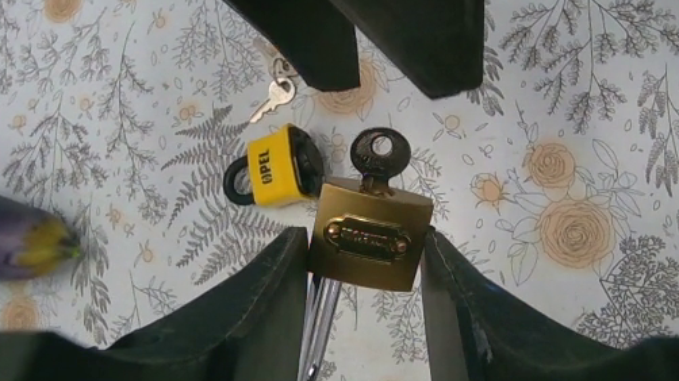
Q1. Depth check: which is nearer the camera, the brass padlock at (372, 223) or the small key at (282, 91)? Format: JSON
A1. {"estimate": "brass padlock"}

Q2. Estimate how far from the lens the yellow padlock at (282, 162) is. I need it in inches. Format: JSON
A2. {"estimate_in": 12.9}

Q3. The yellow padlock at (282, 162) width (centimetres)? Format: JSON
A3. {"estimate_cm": 4.5}

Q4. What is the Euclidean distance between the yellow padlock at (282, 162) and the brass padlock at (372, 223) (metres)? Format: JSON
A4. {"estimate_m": 0.199}

